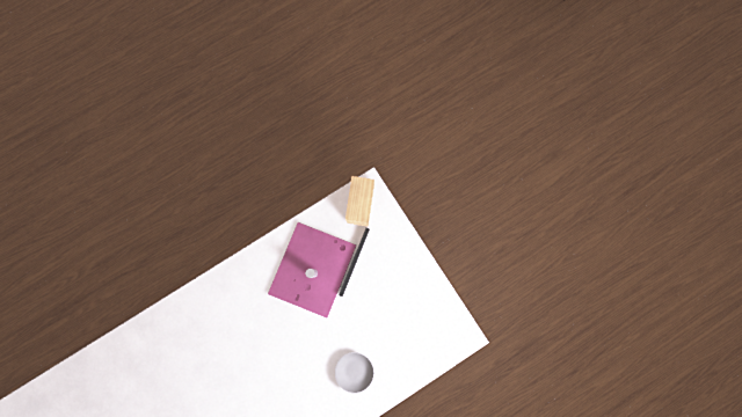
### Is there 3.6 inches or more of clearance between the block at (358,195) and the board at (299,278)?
No.

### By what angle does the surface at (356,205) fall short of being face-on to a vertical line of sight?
Around 0°.

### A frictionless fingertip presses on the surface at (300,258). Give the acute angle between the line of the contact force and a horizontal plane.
Around 90°.

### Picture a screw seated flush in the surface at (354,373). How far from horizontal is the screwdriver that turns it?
Around 90°.

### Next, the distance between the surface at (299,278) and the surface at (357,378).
Around 10.8 inches.

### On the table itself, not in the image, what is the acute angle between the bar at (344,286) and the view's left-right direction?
Around 68°.

